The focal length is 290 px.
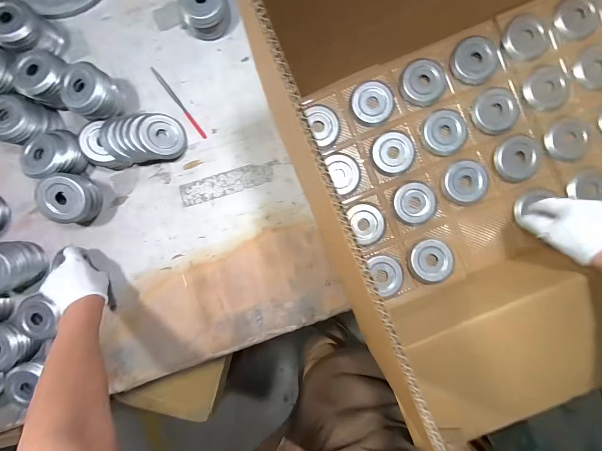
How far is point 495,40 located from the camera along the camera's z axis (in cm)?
55.0

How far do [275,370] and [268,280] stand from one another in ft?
3.146

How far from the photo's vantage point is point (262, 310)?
1.864 feet

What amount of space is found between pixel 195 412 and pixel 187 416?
0.068 ft

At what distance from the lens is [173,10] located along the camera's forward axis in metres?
0.572

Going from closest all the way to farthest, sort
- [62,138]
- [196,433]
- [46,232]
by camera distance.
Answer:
[62,138] → [46,232] → [196,433]

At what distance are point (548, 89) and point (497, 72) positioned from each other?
0.324 feet

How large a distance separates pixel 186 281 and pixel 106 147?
29.1 cm

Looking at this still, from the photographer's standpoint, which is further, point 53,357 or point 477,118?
point 477,118

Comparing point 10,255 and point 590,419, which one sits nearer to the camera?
point 10,255

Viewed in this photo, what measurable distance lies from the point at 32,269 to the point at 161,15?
56.2cm

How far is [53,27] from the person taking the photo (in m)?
0.587

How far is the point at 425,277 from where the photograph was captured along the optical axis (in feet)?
1.707

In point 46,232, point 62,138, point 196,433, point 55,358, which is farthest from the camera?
point 196,433

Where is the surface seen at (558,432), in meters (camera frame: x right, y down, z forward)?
(1.365, 1.096, 1.512)

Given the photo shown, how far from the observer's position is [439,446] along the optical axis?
0.598 ft

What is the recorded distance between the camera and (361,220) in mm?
541

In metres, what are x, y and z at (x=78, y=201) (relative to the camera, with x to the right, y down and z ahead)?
(-0.396, -0.043, 0.510)

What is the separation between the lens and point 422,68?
0.537m

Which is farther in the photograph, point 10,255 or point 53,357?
point 10,255

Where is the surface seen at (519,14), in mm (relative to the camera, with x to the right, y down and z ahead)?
(416, -402, 545)

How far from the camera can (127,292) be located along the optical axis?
0.593m

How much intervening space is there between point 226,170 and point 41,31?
0.445m
